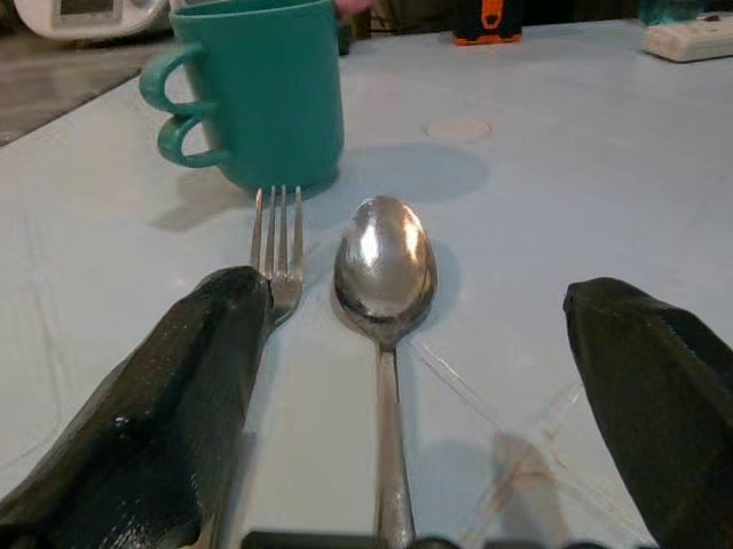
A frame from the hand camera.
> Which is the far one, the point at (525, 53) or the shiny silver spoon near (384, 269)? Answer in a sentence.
Given the point at (525, 53) and the shiny silver spoon near (384, 269), the farther one from the lens is the point at (525, 53).
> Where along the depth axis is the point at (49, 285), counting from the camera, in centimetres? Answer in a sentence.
Measured from the camera, the point at (49, 285) is 20.3 centimetres away.
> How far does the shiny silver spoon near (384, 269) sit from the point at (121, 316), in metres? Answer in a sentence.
Taking depth into account, the point at (121, 316) and the shiny silver spoon near (384, 269) are 0.105 metres apart.
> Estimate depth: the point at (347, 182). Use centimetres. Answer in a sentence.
From the lens, the point at (347, 182) is about 26.3 centimetres away.
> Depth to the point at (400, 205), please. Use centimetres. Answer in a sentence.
The camera is separated from the point at (400, 205) by 18.7 centimetres.
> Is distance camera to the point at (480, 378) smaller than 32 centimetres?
Yep
